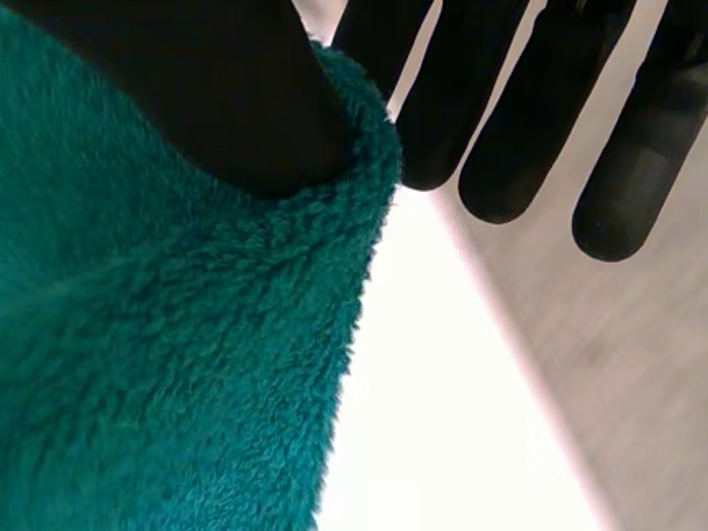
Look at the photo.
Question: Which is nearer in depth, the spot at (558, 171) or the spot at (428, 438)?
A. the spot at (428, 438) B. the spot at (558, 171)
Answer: A.

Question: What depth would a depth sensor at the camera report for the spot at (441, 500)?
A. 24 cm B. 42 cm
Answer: B.

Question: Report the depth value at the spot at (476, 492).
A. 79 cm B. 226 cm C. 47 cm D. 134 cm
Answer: C.

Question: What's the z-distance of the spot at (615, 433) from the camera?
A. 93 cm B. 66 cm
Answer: B.

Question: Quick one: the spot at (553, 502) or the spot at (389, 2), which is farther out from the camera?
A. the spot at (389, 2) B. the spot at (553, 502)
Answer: B.

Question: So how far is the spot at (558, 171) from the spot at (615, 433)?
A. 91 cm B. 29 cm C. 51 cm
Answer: B.

